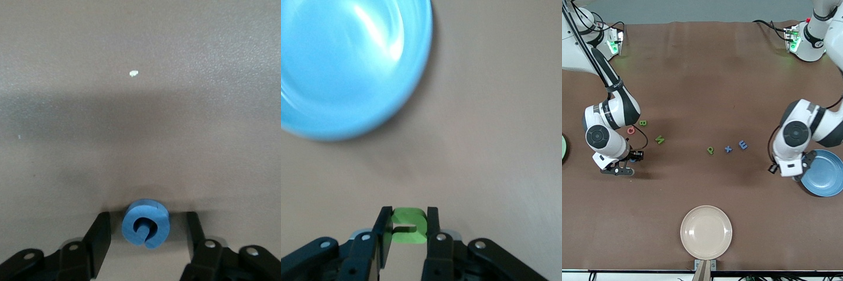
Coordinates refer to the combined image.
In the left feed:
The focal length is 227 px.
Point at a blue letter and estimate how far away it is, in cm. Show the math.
Position in the image: (144, 223)
Opposite edges: (124, 217), (169, 229)
Span in the image = sqrt((169 - 124)**2 + (229 - 217)**2) = 47 px
Real span ~ 3.0 cm
Distance = focal length * real span / span in the image = 227 * 3.0 / 47 = 14.5 cm
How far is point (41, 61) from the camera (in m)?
0.131
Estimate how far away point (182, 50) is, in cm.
13.0
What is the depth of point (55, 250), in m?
0.158
